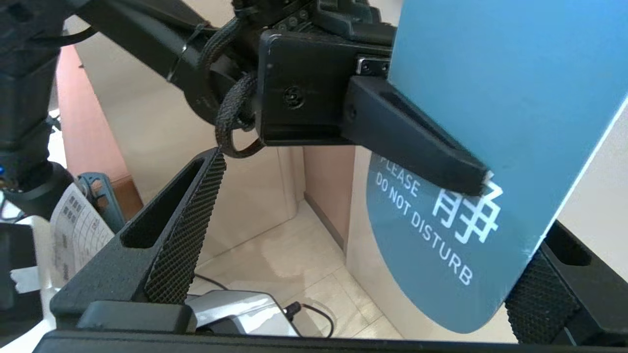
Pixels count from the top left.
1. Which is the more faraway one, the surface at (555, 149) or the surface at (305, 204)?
The surface at (305, 204).
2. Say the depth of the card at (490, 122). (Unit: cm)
Roughly 9.6 cm.
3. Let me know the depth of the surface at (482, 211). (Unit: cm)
Roughly 10.5 cm.
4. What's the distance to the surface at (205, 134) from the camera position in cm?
Roughly 78.7 cm.
